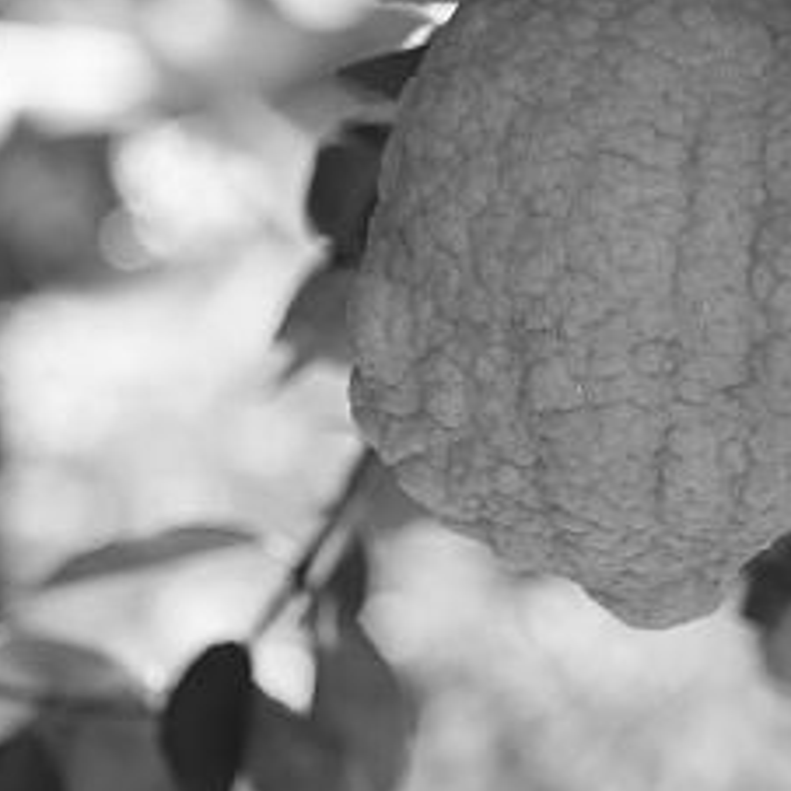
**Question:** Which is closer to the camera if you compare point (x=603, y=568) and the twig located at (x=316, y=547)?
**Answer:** Point (x=603, y=568) is the nearer one.

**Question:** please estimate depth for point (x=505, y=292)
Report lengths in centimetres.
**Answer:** It's 55.3 centimetres away.

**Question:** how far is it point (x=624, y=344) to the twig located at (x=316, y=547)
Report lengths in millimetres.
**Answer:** The distance is about 256 millimetres.

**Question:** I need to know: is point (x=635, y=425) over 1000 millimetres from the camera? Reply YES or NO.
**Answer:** NO

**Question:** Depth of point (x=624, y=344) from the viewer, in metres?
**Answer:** Roughly 0.548 metres from the viewpoint.

